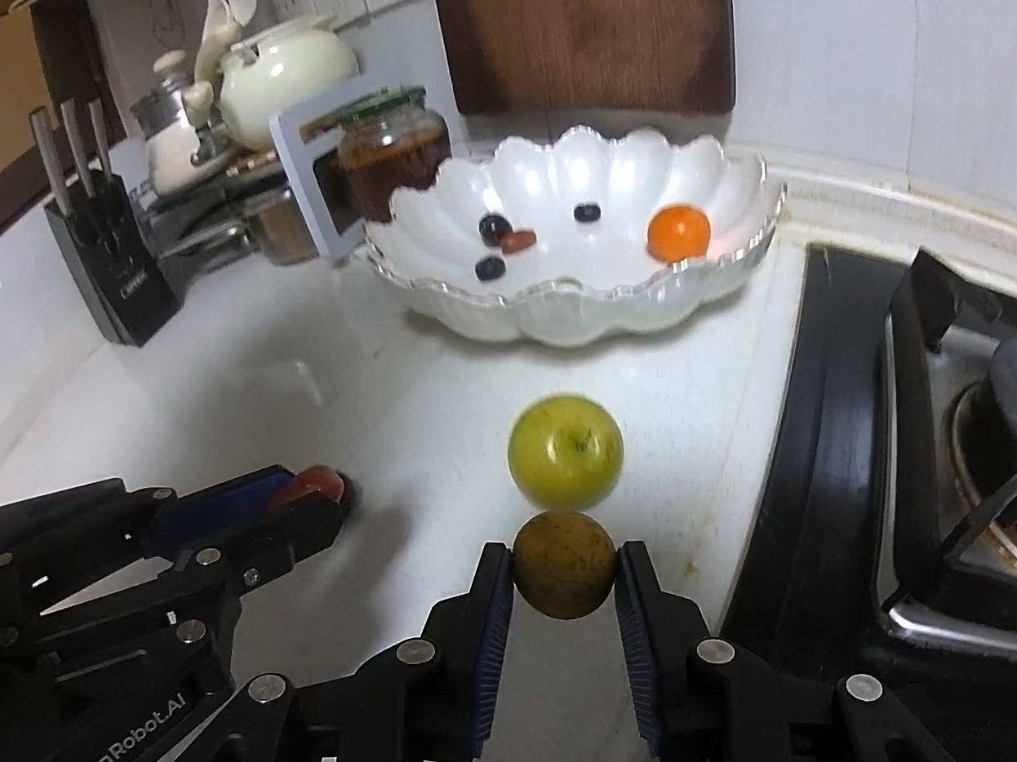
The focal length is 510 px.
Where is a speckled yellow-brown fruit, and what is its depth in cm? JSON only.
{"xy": [564, 564], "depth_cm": 11.1}
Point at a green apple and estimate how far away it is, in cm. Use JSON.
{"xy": [564, 451], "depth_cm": 19.4}
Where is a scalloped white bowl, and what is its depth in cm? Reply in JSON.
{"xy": [623, 317], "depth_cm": 24.4}
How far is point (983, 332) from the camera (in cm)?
23.4
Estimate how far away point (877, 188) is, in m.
0.329
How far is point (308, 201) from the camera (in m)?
0.379
